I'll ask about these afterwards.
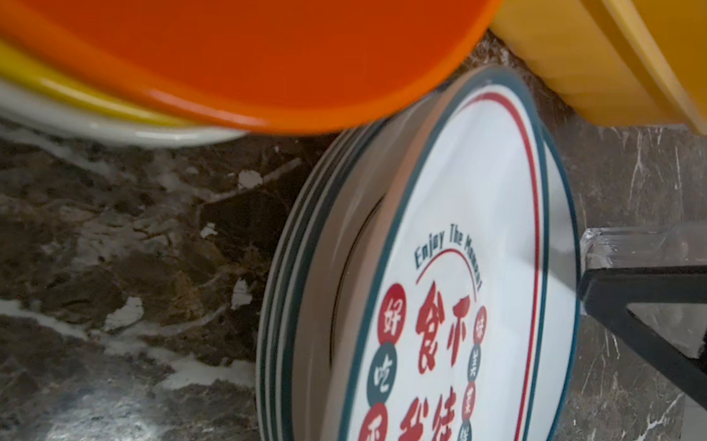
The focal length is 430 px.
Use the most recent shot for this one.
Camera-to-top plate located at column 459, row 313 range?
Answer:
about 17.2 cm
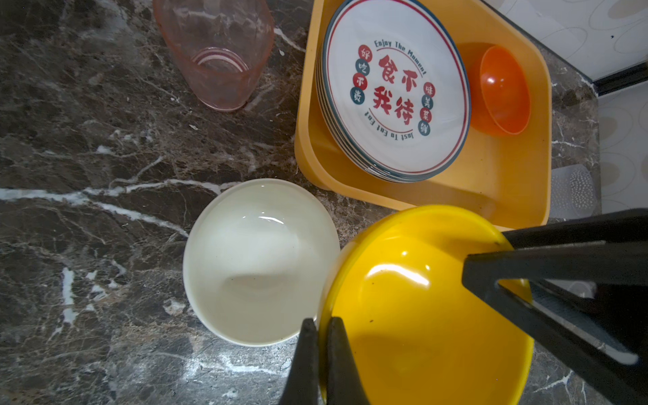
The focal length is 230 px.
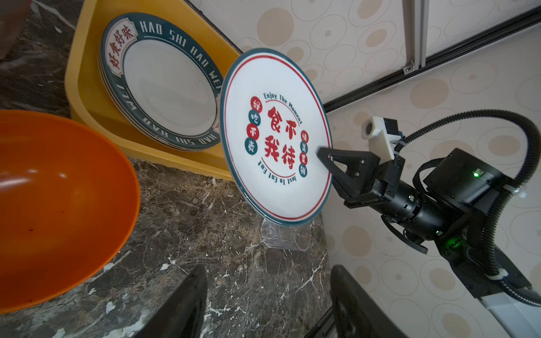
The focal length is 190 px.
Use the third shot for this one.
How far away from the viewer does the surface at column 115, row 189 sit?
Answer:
about 17.0 cm
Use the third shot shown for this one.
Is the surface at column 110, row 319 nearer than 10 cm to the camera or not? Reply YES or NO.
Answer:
NO
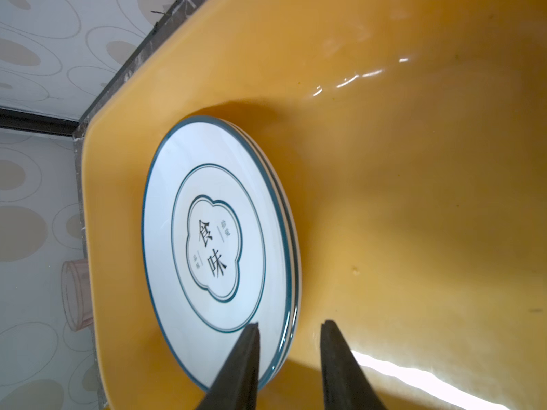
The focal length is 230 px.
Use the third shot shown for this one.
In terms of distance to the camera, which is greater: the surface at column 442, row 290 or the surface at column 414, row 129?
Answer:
the surface at column 414, row 129
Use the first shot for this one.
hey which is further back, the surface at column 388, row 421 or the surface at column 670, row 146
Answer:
the surface at column 670, row 146
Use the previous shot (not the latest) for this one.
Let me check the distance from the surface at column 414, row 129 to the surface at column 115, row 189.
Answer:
about 84.2 cm
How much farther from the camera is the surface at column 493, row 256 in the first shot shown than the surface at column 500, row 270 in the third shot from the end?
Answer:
7.7 cm
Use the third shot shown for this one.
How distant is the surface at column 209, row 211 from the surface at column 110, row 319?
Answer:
about 16.7 cm
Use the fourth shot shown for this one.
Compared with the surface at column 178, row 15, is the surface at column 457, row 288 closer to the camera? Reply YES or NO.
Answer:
YES
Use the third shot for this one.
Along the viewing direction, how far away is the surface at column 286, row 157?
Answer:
about 24.0 cm
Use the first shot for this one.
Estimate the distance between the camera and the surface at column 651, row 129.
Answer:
about 44.2 cm
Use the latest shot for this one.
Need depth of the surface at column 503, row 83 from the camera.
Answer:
about 8.7 cm
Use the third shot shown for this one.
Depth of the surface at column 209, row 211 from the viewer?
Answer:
about 33.4 cm
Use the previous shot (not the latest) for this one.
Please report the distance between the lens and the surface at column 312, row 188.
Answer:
about 26.3 cm
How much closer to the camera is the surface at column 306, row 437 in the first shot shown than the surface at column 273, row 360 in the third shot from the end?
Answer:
12.7 cm
